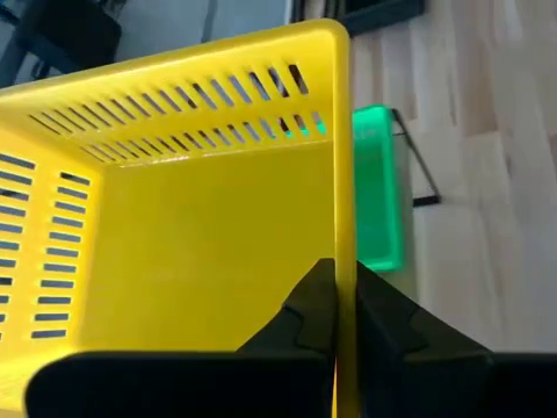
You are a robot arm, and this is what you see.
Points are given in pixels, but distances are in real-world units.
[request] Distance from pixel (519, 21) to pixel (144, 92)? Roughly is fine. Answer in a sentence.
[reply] The distance from pixel (144, 92) to pixel (519, 21) is 20 inches.
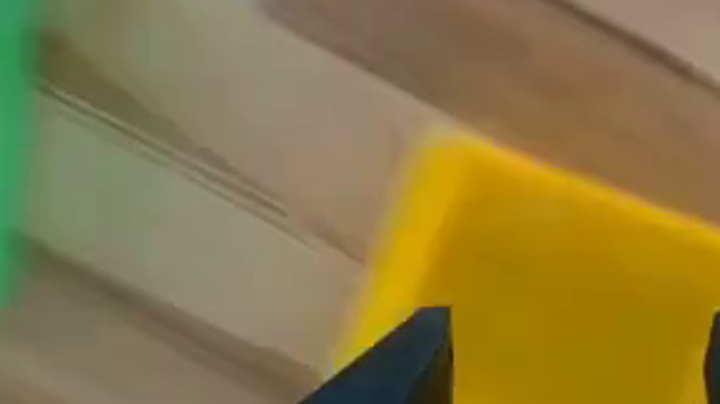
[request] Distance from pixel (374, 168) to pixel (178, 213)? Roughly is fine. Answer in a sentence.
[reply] The distance from pixel (178, 213) to pixel (374, 168) is 2 inches.
